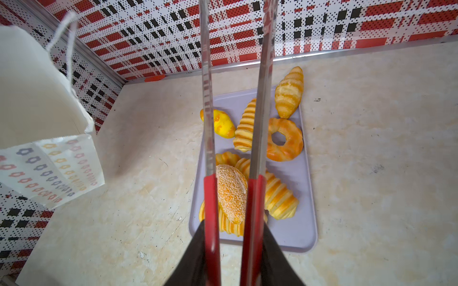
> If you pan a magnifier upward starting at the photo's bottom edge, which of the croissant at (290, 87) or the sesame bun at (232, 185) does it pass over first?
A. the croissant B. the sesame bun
B
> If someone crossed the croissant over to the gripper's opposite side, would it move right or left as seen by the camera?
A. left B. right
A
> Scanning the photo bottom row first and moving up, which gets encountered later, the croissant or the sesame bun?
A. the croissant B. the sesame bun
A
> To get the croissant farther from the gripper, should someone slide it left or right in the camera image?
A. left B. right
B
